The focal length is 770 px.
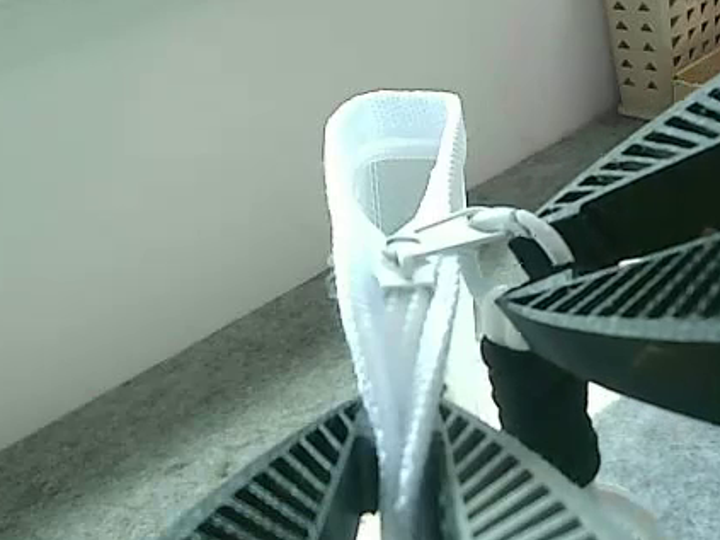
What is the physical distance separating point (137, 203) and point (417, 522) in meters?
0.410

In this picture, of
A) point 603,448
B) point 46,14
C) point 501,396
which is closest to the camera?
point 501,396

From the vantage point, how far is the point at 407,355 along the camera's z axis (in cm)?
13.1

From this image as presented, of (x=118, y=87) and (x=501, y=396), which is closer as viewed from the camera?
(x=501, y=396)

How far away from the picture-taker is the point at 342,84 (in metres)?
0.544

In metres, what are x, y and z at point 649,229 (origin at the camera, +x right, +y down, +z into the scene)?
(0.050, -0.007, 0.131)

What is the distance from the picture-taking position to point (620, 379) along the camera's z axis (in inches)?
4.13

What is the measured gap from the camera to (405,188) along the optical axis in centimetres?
18.6

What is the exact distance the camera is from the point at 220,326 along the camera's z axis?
21.56 inches

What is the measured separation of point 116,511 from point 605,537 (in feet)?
1.211

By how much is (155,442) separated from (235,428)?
0.163 ft

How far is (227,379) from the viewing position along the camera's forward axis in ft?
1.600

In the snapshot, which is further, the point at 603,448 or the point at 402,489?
the point at 603,448

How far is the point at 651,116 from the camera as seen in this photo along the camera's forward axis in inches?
26.24

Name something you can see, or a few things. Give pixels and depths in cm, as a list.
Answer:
- white wall (123, 138): 47.8 cm
- pouch (395, 171): 18.8 cm
- beige patterned holder (686, 4): 62.3 cm

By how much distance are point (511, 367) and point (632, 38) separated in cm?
59.9

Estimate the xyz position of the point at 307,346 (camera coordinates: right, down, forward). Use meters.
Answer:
(-0.034, 0.049, 0.494)

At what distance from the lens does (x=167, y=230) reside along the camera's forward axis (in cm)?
50.9
